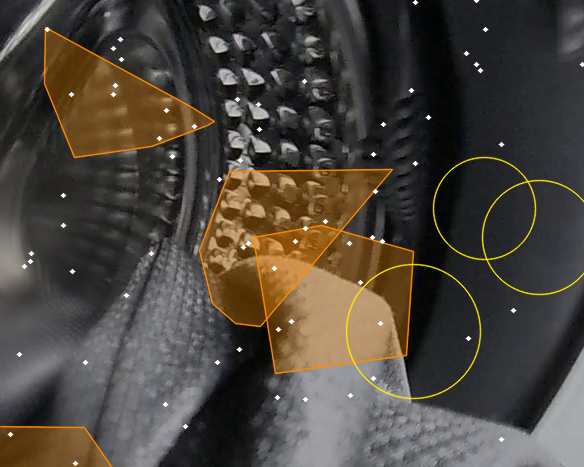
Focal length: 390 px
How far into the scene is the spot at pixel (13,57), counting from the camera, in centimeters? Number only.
18.8
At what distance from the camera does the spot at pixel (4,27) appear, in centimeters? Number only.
18.0
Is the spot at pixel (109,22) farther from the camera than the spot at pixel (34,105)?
Yep.
